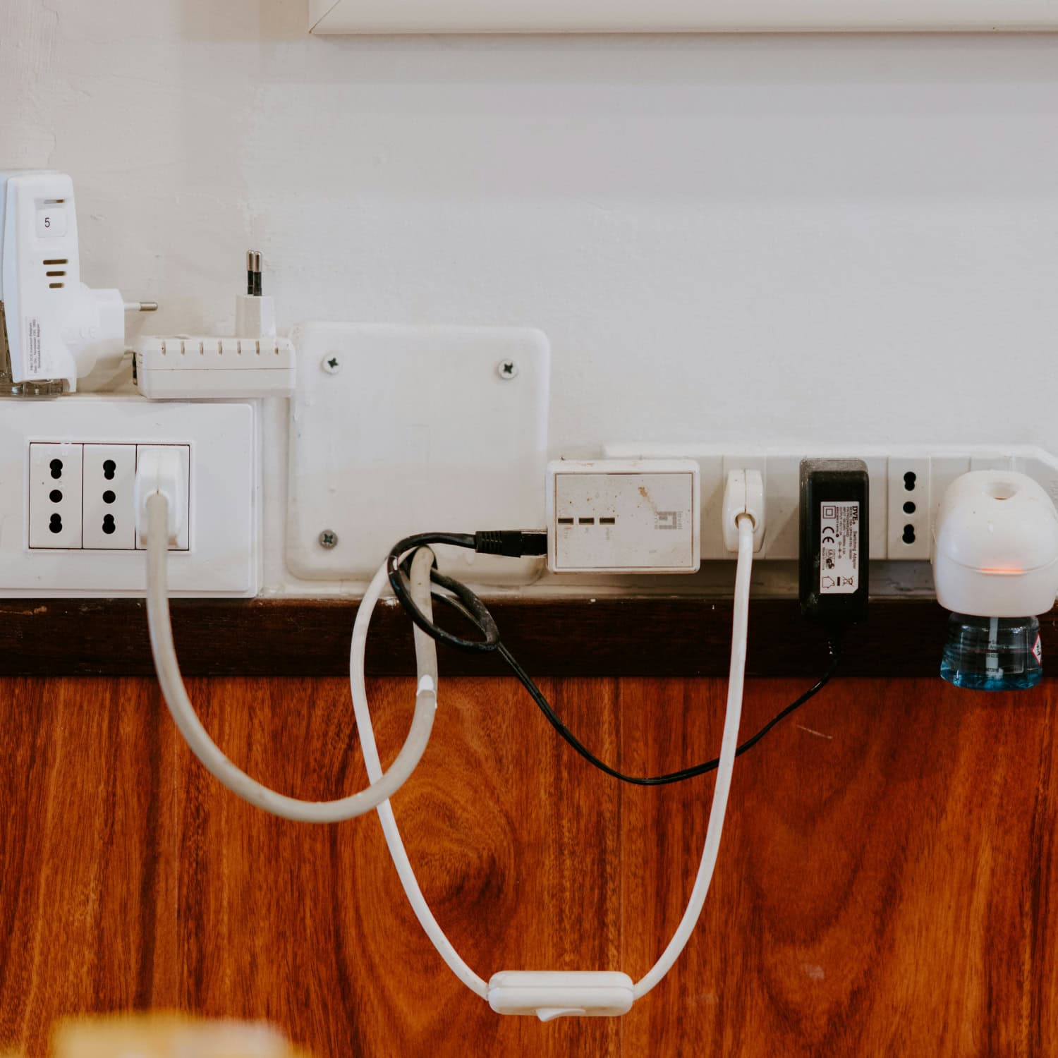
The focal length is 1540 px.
the black power adapter at (834, 542) → the white plug adapter at (222, 355) length = 26.5 centimeters
3D distance between the spot at pixel (105, 118) and the spot at pixel (219, 175) = 5.4 centimeters
camera range to the spot at pixel (219, 175) = 66.7 centimeters
the white plug adapter at (222, 355) distance from viewpoint = 63.7 centimeters
depth reading for the black power adapter at (834, 542) = 63.4 centimeters
the spot at pixel (495, 830) camera depth = 68.9 centimeters
the spot at pixel (839, 20) ↔ the spot at pixel (495, 830) distance = 38.2 centimeters
